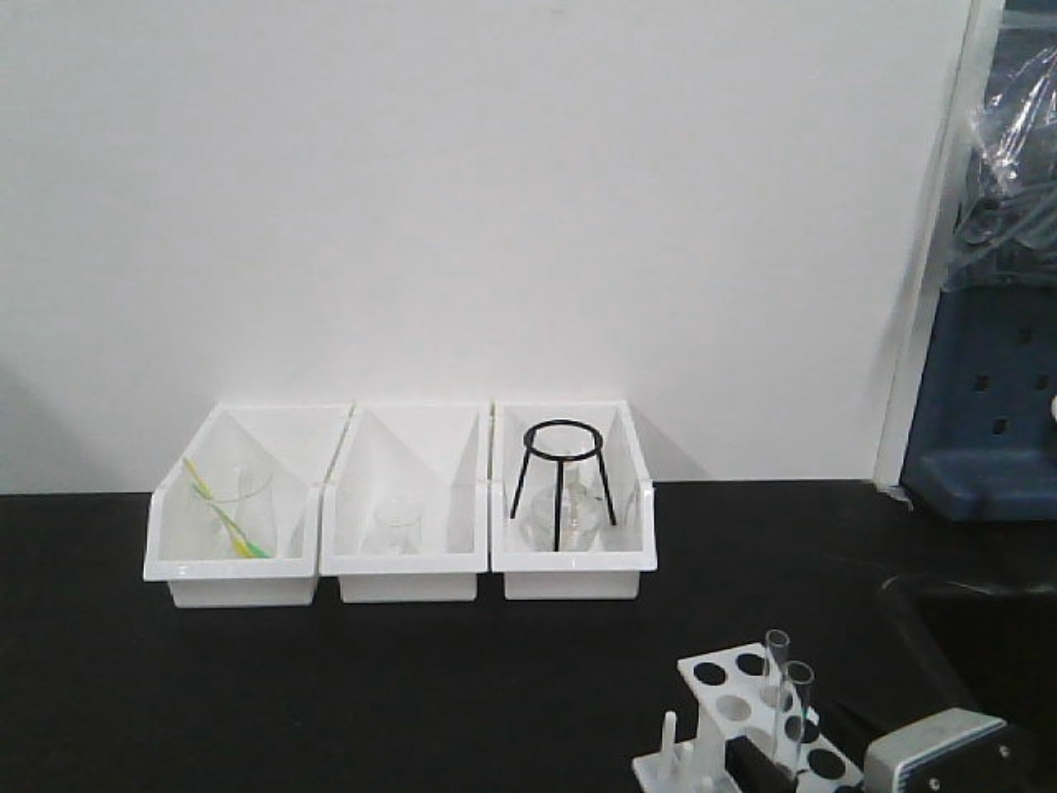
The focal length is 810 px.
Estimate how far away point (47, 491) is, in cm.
96.3
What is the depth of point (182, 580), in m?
0.76
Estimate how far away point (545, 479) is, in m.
0.97
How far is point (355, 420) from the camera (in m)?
0.91
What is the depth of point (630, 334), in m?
0.91
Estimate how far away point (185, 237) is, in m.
0.86
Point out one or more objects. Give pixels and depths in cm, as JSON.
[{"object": "clear glass beaker", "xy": [397, 517], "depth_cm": 90.3}, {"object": "grey pegboard drying rack", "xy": [981, 446], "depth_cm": 94.6}, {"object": "clear glass funnel", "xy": [250, 519], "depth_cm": 91.4}, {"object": "plastic bag of pegs", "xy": [1006, 233], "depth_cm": 77.8}, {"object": "black wire tripod stand", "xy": [560, 441], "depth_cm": 94.5}, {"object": "clear glass flask", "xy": [583, 516], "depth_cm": 86.3}]
